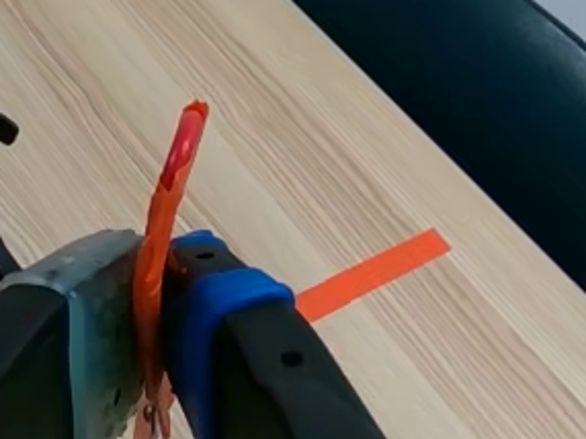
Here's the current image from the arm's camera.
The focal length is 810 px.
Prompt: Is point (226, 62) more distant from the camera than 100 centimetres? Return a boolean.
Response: False

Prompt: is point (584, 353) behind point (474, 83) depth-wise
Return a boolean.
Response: False

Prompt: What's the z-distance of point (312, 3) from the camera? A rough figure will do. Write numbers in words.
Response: Sixty-eight centimetres

